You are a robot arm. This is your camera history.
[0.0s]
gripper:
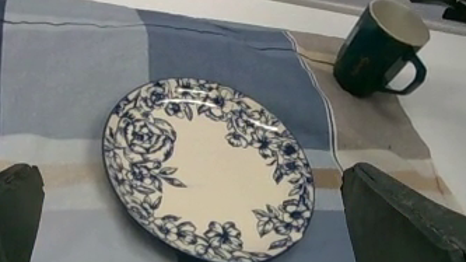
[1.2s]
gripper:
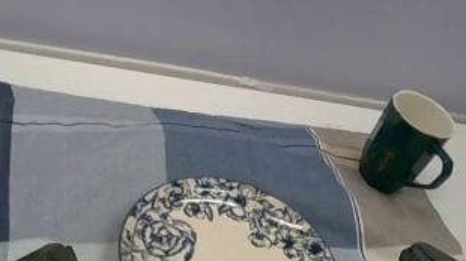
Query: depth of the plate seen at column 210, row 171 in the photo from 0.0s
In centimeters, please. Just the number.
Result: 53.6
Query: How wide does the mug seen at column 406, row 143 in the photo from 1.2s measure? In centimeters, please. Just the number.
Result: 10.8
